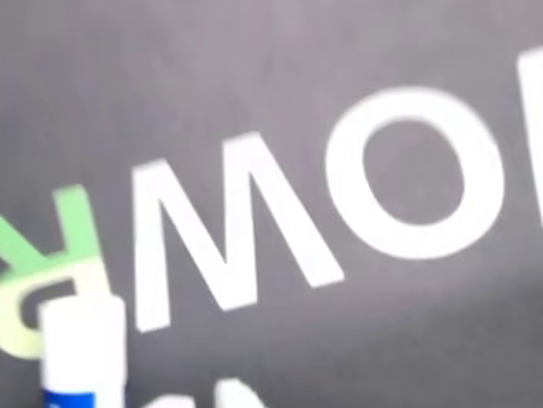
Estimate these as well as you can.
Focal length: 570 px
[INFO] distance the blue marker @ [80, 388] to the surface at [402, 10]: 11 centimeters.
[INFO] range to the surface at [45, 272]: 14 centimeters.
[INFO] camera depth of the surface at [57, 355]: 12 centimeters.
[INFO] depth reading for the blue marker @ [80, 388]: 12 centimeters.
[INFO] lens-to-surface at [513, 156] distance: 14 centimeters.
